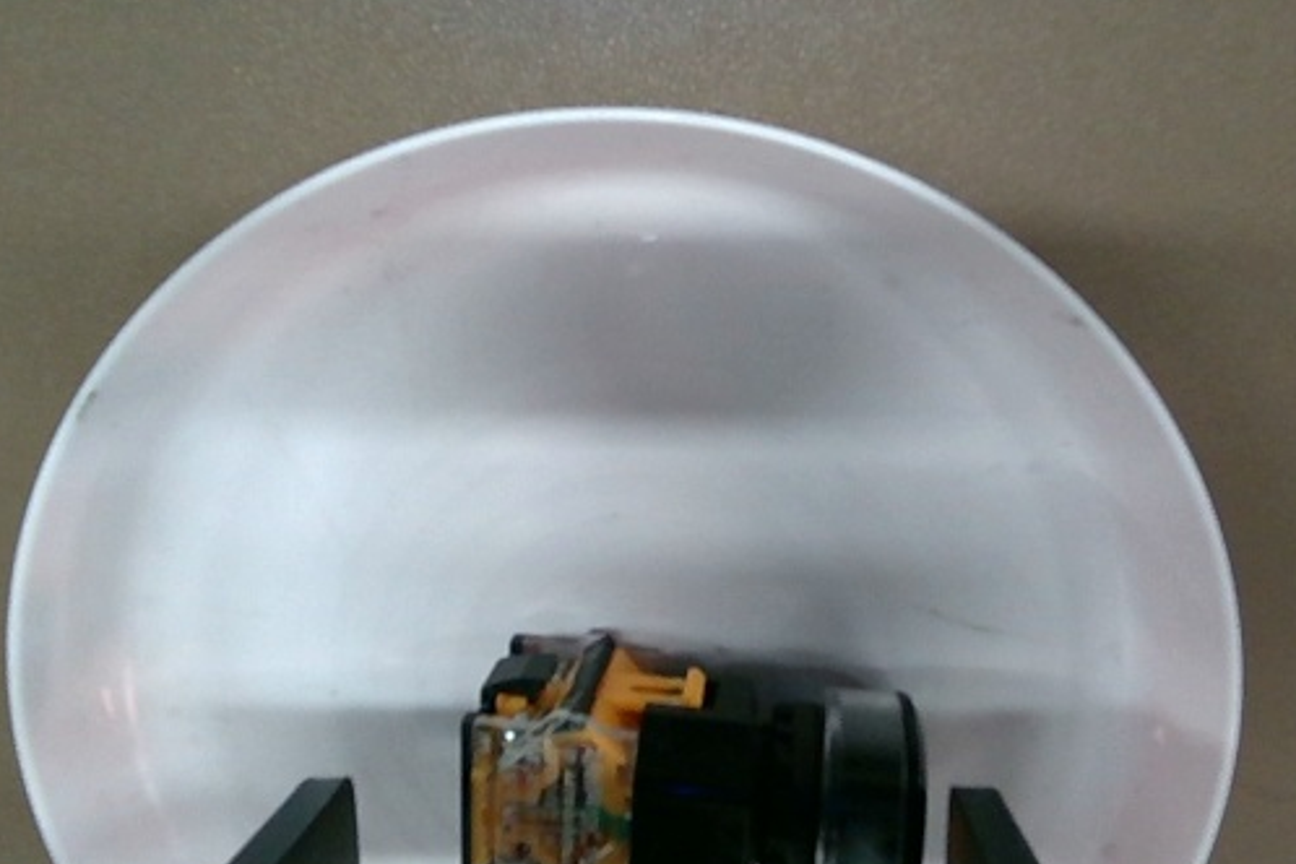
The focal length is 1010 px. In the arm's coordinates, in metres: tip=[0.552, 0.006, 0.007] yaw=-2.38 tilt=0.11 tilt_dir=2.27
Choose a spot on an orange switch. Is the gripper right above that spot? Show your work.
Orange switch: pixel (659, 800)
Spot straight below the gripper: (660, 810)
Error right in the picture ≈ 0.002 m
Error up in the picture ≈ 0.013 m
Picture right, in the arm's axes = (cos(yaw), sin(yaw)) = (cos(-2.38), sin(-2.38)) = (-0.724, -0.690)
Picture up, in the arm's axes = (-sin(yaw), cos(yaw)) = (0.690, -0.724)
Move = error right * picture right + error up * picture up = 0.002 * (-0.724, -0.690) + 0.013 * (0.690, -0.724) = (0.008, -0.011) m
Target = tip + move = (0.552, 0.006) + (0.008, -0.011) = (0.560, -0.005) m
Length of the move = sqrt(0.008^2 + (-0.011)^2) = 0.014 m
Lined up (within 0.02 m)? 0.014 < 0.02, so yes
